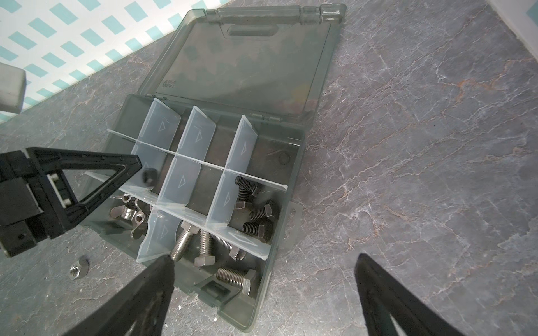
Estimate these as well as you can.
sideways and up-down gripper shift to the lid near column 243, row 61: Left: 3.0 cm, up: 8.5 cm
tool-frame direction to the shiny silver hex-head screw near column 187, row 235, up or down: Down
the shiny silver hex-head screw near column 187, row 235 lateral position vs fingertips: Left: 9.7 cm
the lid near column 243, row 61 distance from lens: 31.7 cm
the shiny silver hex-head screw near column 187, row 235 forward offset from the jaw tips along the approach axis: 11.8 cm
